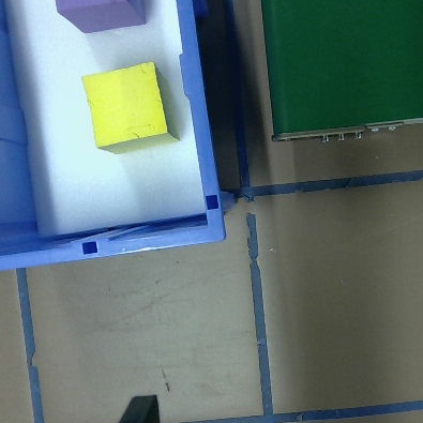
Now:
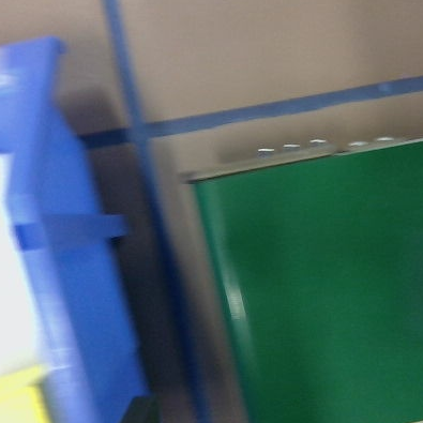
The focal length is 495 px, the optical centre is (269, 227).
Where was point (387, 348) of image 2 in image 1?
[368, 75]
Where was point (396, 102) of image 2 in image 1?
out of view
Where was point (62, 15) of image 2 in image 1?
out of view
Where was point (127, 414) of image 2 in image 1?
on the gripper
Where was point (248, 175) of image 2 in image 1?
out of view
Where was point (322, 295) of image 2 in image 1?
[331, 36]
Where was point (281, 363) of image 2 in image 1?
[300, 78]
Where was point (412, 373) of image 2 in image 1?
[382, 92]
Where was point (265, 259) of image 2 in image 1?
[297, 10]
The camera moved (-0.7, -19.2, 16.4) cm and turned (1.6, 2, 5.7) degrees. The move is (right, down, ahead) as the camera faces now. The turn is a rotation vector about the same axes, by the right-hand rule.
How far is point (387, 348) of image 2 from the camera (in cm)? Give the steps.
Match in image 1: (368, 75)
Lens distortion: small
With the camera's turn undone = (368, 75) rotated by (-1.6, -2, -5.7) degrees = (335, 83)
Shift in y = 83 − 348 = -265 px
Pixels from centre = 83 − 227 = -144 px
Depth = (focal length × move down − pixels from centre × move ahead) ÷ shift = (495 × (-19.2) − (-144) × 16.4) ÷ (-265) = (-9504 − (-2361.6)) ÷ (-265) = -7142.4 ÷ (-265) = 27.0 cm
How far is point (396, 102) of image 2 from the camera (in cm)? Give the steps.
Match in image 1: out of view, so can't triangulate
Depth by eye ≈ 33.0 cm
